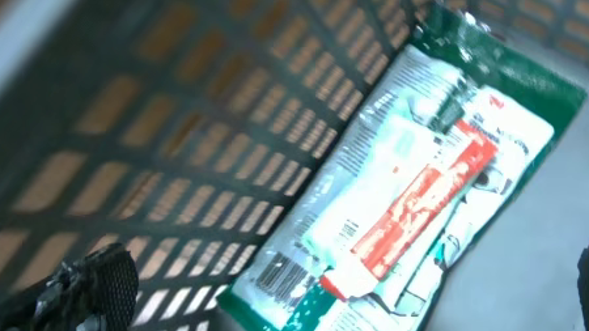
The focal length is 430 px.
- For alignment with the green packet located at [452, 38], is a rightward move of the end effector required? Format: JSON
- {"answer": true}
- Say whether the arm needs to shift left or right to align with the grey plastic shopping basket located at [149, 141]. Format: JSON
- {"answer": "left"}
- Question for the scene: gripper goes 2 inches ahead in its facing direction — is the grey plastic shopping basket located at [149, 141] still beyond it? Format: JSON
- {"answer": true}
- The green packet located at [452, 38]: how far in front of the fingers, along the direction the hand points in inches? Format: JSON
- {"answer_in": 10.2}
